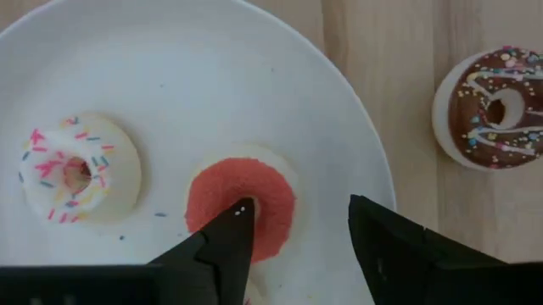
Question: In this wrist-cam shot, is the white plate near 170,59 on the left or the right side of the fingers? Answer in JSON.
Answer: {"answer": "left"}

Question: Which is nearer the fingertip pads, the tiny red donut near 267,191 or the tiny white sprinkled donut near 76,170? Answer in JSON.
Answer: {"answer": "tiny red donut"}

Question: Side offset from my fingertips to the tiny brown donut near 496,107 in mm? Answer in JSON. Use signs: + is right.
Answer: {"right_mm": 82}

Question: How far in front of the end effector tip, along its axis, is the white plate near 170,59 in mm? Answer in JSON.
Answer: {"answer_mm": 28}

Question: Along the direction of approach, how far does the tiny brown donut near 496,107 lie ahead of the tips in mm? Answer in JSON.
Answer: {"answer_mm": 16}

